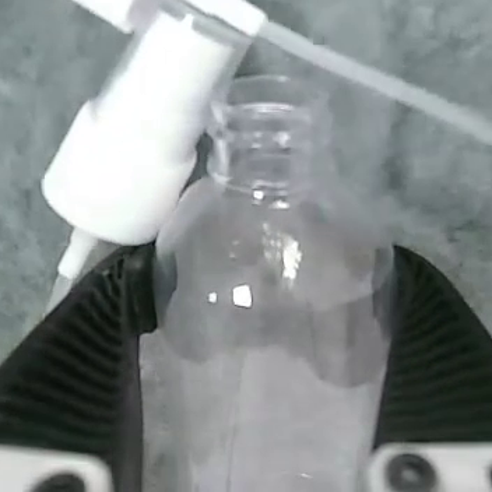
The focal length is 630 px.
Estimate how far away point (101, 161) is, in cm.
12.4
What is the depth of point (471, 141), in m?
0.135
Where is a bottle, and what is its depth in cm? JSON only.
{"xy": [273, 276], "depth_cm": 11.1}
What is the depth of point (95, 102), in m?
0.125
